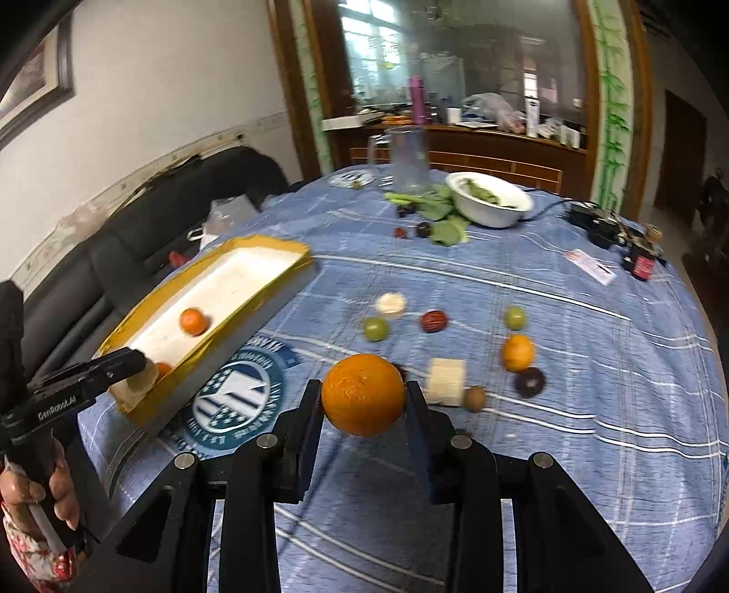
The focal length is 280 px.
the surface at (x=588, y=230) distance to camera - 364 mm
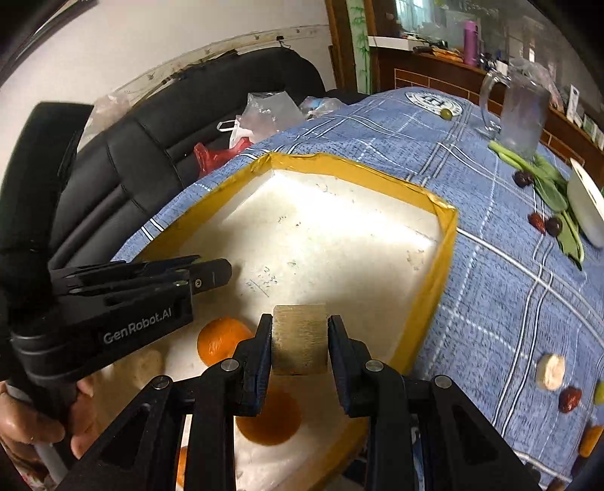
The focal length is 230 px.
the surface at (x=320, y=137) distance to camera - 266 mm
